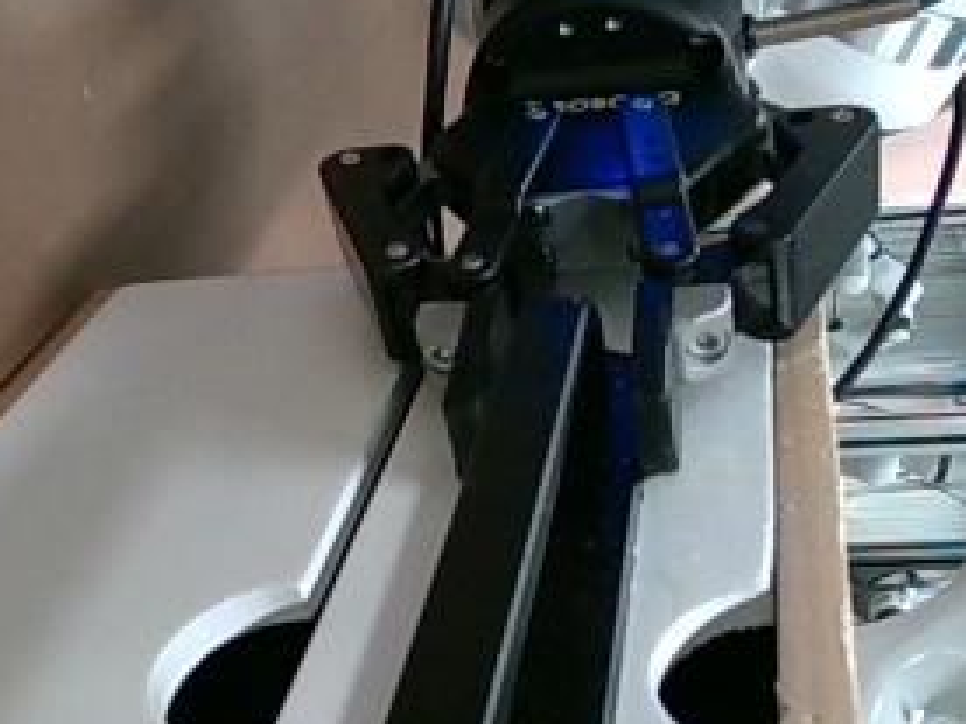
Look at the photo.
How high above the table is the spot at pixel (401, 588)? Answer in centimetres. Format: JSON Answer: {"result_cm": 12.9}
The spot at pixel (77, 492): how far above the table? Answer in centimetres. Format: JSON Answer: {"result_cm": 4.8}
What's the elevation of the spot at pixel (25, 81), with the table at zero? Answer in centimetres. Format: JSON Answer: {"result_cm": 0.0}
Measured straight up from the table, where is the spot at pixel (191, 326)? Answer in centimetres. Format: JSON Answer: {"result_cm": 4.5}
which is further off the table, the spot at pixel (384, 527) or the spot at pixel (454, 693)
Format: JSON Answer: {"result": "spot at pixel (454, 693)"}
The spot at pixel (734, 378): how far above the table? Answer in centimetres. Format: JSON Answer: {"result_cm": 19.0}
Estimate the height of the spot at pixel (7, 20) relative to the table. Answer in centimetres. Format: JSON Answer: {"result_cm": 0.0}
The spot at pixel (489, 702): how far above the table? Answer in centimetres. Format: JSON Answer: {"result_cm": 16.4}
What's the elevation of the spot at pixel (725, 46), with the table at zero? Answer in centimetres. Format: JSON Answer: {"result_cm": 19.2}
